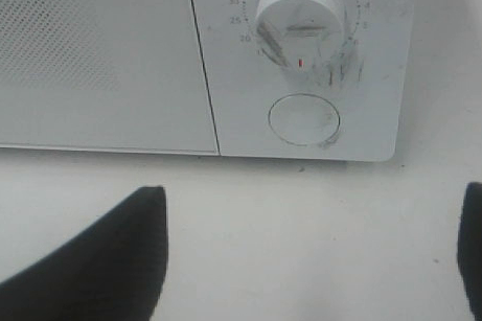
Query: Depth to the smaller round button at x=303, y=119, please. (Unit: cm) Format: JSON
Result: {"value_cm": 25.8}
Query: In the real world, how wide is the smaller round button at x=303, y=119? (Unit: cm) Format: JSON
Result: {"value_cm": 3.5}
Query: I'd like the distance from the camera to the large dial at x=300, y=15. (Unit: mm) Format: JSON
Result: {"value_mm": 200}
